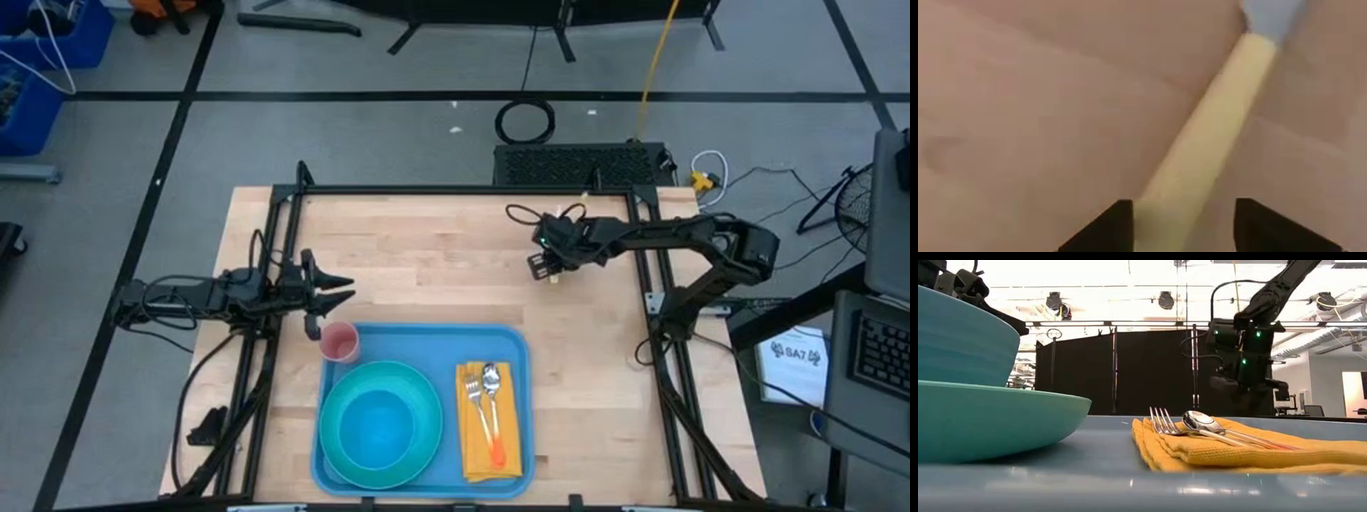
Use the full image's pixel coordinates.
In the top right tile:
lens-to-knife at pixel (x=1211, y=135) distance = 11 cm
